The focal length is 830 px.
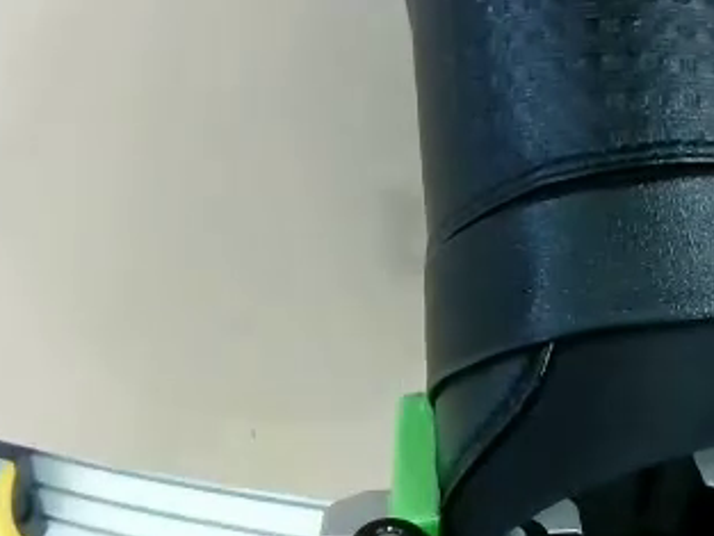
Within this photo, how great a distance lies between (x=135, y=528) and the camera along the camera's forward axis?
54.7cm

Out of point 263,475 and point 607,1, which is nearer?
point 607,1

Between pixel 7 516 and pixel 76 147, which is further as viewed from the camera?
pixel 7 516

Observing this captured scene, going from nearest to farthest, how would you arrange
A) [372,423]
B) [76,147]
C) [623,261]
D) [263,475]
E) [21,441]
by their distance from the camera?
[623,261] → [76,147] → [372,423] → [263,475] → [21,441]

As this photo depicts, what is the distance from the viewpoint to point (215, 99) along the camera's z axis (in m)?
0.267

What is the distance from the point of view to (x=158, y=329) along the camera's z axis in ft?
1.011

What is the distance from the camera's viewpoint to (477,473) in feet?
0.330

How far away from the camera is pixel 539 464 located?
0.095 m

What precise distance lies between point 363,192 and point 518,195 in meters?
0.175

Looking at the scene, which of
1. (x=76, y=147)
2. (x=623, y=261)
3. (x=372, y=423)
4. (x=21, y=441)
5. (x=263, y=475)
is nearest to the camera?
(x=623, y=261)

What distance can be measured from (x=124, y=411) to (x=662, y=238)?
0.920 ft

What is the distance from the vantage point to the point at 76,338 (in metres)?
0.318

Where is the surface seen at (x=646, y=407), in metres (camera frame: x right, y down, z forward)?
(0.032, 0.016, 0.088)

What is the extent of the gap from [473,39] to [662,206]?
33 millimetres

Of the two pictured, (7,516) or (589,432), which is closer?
(589,432)

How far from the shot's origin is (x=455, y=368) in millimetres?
103

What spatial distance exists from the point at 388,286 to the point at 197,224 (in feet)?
0.230

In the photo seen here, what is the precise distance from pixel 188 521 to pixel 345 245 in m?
0.328

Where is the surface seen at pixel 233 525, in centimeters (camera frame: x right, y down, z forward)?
(-8.3, 17.0, 52.6)

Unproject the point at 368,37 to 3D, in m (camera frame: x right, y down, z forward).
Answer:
(0.003, -0.071, 0.249)

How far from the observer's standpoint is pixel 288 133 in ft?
0.876

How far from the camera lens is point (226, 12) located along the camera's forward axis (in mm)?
254
